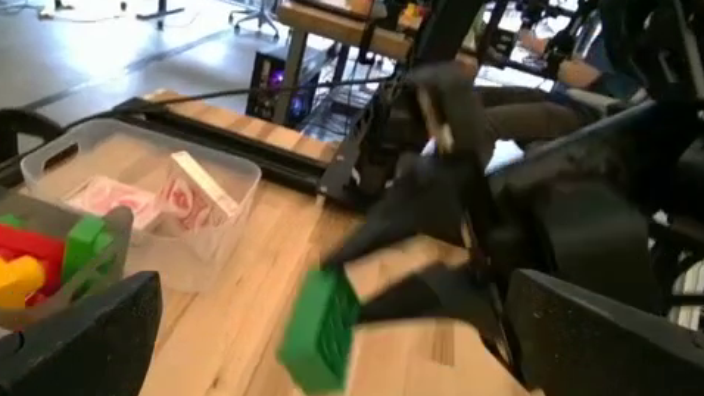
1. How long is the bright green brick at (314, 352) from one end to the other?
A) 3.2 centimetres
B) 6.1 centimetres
B)
